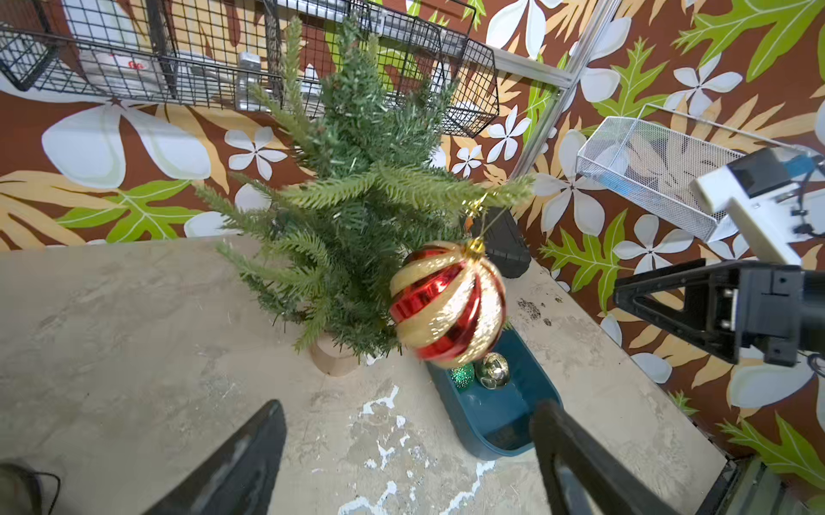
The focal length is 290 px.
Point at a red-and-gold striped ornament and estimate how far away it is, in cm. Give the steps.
Position in the image: (445, 303)
Opposite edges: (392, 320), (504, 286)
Size in pixels = √((504 − 392)² + (320 − 286)²) = 117 px
Physical size ≈ 6.8 cm
Distance = focal length × physical size / size in pixels = 290 × 6.8 / 117 = 16.9 cm
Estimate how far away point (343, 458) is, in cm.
36.0
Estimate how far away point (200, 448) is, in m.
0.33
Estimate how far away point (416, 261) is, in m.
0.17
